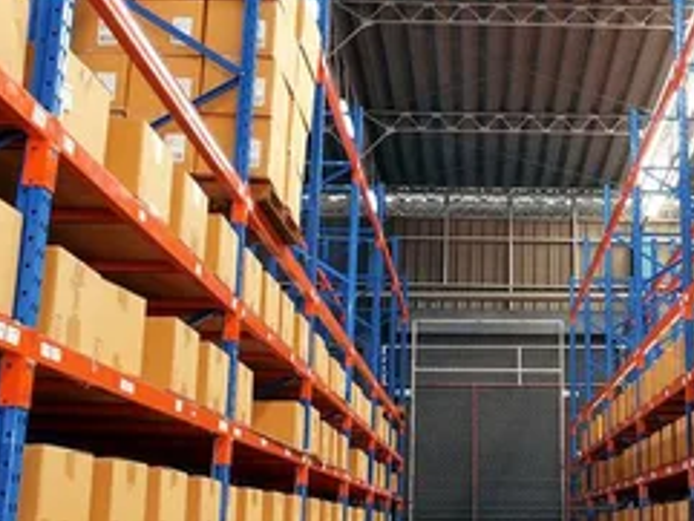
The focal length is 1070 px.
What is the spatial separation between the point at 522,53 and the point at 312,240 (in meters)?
7.14

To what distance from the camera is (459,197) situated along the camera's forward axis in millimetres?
23411

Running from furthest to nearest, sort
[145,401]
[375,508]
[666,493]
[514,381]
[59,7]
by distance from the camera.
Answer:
[514,381] → [375,508] → [666,493] → [145,401] → [59,7]

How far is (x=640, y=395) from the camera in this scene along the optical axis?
1207 cm

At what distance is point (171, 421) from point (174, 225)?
121cm

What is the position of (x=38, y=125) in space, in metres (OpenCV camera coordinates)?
(-1.00, -0.45, 3.72)

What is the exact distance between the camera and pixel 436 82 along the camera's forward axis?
18.0m

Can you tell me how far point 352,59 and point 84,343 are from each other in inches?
530

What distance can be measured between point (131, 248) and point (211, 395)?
3.51 feet

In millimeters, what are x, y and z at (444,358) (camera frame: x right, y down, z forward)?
(2105, 2081, 22790)

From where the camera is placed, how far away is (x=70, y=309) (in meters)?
4.22

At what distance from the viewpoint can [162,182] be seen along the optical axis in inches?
203

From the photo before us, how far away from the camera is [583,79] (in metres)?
17.5

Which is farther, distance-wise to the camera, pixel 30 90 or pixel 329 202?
pixel 329 202

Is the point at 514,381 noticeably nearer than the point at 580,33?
No

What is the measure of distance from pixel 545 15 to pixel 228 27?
9.57 meters

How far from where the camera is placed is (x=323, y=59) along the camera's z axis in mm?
10141

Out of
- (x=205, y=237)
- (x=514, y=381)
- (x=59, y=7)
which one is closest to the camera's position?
(x=59, y=7)

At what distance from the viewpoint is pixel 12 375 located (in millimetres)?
3686

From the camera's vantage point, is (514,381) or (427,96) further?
(514,381)

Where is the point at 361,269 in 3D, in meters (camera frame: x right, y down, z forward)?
(0.36, 0.19, 24.17)

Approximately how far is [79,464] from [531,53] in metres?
13.7

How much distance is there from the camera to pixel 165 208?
519 cm
